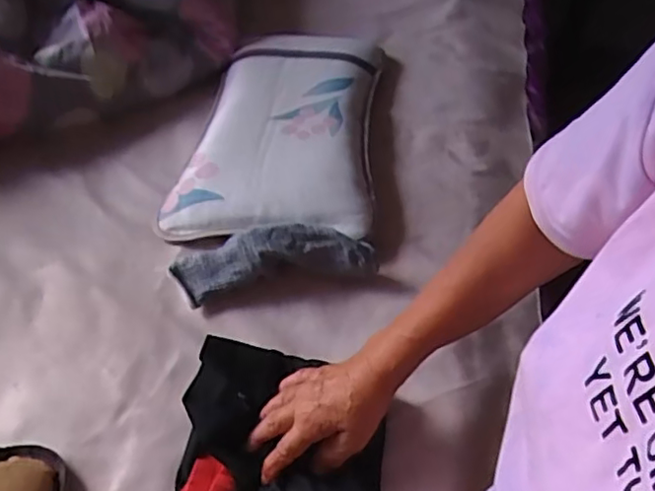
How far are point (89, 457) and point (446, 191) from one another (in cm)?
52.9

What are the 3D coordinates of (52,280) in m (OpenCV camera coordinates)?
(-0.306, 0.039, 0.677)

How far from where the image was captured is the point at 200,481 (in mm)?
503

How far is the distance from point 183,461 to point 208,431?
0.033 meters

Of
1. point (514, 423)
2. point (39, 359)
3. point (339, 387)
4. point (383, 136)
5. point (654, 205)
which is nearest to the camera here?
point (654, 205)

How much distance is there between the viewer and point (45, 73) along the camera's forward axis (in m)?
0.822

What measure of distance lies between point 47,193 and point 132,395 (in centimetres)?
32.8

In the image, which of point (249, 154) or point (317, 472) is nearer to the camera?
point (317, 472)

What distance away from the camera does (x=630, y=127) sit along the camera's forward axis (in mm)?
290

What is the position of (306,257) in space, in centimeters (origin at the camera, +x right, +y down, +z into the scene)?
(-2.3, 1.3, 66.3)

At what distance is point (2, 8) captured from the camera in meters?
0.834

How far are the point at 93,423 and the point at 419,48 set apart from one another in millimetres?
832

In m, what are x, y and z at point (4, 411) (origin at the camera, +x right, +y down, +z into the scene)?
(-0.306, 0.157, 0.576)

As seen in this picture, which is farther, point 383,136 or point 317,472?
point 383,136

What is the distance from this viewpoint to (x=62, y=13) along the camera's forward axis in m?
0.914

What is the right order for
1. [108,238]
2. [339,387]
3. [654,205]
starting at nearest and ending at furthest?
[654,205] < [339,387] < [108,238]

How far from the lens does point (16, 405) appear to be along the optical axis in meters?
0.579

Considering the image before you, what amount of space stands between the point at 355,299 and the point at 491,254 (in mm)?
248

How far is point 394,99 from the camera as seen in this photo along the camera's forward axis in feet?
3.077

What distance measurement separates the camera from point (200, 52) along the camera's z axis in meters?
0.973

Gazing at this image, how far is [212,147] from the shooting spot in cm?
77.1

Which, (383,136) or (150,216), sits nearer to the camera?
(150,216)

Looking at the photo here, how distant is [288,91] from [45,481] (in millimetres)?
572
